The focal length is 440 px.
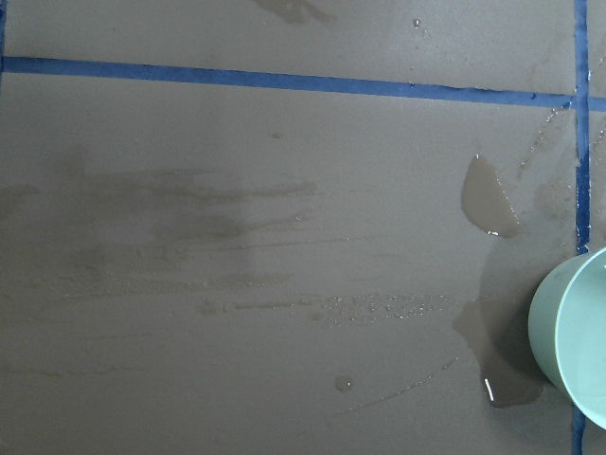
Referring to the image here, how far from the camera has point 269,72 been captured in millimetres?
292

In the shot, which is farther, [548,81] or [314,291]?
[548,81]

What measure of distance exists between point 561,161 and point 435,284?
12.8 centimetres

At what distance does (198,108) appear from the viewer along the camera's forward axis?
0.938 feet

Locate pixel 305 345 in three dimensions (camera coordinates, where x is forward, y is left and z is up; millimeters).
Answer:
(288, -1, -75)

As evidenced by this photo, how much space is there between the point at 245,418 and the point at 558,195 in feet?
0.861

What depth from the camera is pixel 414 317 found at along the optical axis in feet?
0.974

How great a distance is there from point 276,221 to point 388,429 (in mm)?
157

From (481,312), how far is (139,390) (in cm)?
23.0

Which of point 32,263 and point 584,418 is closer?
point 32,263

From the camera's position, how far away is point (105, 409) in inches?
10.76

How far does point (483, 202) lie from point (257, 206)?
0.511 ft

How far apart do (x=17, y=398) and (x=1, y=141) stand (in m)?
0.158

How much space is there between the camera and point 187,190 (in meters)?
0.283

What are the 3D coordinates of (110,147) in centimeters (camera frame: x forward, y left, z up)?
(27.9, 12.2, 5.2)

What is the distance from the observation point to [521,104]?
31.0cm

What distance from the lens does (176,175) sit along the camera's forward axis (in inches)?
11.14

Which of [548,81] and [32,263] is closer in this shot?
[32,263]

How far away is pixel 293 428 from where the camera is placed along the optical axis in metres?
0.286

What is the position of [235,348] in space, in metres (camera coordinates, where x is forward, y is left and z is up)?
(0.283, 0.044, -0.076)

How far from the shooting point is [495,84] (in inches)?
12.14
